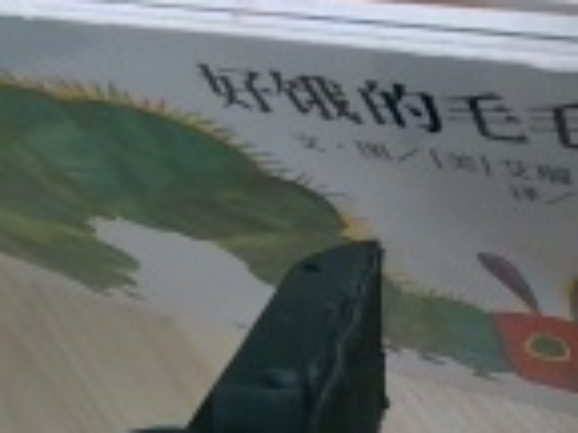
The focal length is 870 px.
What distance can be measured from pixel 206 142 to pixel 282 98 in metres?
0.02

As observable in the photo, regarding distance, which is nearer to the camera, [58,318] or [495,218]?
[495,218]

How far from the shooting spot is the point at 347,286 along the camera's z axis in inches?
3.62

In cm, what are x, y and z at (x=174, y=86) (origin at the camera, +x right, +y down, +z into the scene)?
(-1.4, -1.7, 11.9)

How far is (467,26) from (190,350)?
15.9cm

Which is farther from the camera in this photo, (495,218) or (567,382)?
(567,382)

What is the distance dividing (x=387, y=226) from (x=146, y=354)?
11.3 centimetres

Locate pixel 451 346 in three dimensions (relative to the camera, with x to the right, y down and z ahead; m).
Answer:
(0.032, 0.026, 0.170)

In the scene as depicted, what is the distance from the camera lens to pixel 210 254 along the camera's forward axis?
172mm

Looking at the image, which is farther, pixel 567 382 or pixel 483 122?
pixel 567 382

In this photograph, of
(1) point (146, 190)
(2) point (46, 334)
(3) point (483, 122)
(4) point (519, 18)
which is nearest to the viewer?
(4) point (519, 18)

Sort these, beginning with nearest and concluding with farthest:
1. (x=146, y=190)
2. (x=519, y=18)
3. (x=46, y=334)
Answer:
1. (x=519, y=18)
2. (x=146, y=190)
3. (x=46, y=334)

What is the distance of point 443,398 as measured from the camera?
19.5 cm

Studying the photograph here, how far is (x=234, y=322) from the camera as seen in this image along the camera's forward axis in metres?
0.21

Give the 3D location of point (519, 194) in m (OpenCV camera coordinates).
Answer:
(0.031, -0.003, 0.116)

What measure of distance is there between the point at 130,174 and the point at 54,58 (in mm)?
30

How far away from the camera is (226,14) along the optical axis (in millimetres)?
109

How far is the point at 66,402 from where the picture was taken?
0.773 ft

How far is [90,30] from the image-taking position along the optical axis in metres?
0.11

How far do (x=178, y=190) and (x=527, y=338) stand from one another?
2.54 inches

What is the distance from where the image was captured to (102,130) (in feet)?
0.44

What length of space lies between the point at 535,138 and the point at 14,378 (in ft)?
0.61

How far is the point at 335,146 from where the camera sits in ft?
0.41
